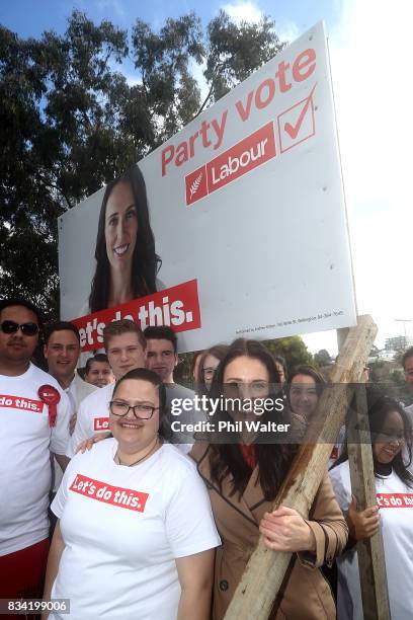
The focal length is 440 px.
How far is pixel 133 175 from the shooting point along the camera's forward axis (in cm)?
321

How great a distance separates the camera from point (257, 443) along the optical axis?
1738mm

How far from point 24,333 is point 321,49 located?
6.79 ft

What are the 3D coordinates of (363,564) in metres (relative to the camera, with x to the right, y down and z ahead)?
(0.63, 1.02, 1.77)

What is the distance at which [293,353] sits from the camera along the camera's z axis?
222 cm

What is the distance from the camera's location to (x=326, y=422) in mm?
1639

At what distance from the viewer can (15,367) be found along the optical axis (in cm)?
241

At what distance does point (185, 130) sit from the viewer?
2777 millimetres

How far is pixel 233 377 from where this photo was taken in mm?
1853

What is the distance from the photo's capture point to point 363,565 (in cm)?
177

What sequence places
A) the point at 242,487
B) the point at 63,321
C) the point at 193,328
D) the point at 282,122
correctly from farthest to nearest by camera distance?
1. the point at 63,321
2. the point at 193,328
3. the point at 282,122
4. the point at 242,487

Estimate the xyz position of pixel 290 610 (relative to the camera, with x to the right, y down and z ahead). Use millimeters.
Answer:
(284, 1020, 1507)

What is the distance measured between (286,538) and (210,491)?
42cm

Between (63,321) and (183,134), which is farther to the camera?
(63,321)

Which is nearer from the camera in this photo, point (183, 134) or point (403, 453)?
point (403, 453)

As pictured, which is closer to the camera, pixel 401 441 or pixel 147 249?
pixel 401 441

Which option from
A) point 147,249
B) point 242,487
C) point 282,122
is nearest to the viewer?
point 242,487

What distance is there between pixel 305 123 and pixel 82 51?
27.4 feet

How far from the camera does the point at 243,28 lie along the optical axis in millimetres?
8891

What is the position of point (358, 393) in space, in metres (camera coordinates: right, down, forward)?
(0.60, 0.33, 1.76)

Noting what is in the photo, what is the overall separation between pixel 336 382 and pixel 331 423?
0.53 ft

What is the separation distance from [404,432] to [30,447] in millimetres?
1856

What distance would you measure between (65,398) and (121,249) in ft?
4.05
